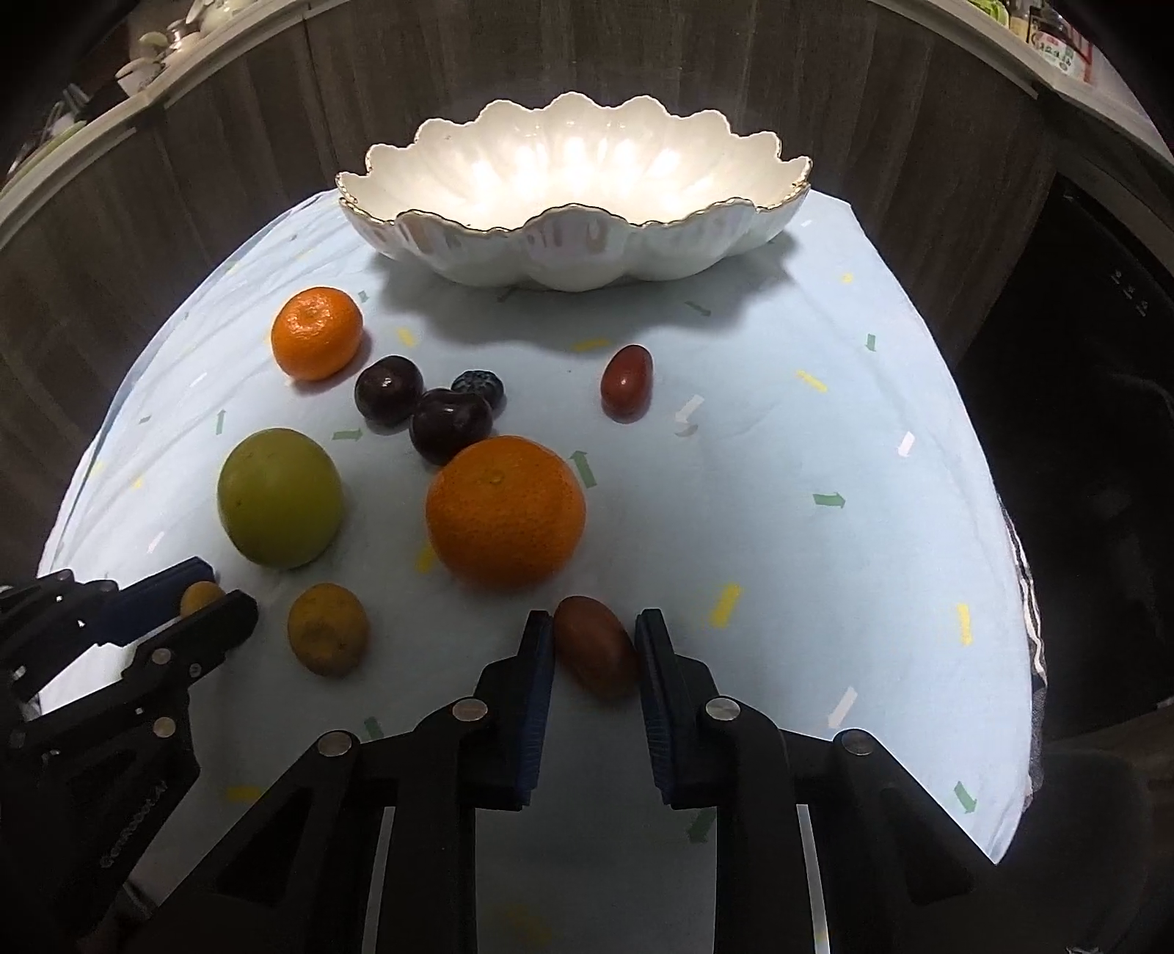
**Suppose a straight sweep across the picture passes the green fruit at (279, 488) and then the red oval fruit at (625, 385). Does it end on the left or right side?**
Right.

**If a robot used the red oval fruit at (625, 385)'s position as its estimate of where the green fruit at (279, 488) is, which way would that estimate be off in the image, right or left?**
Right.

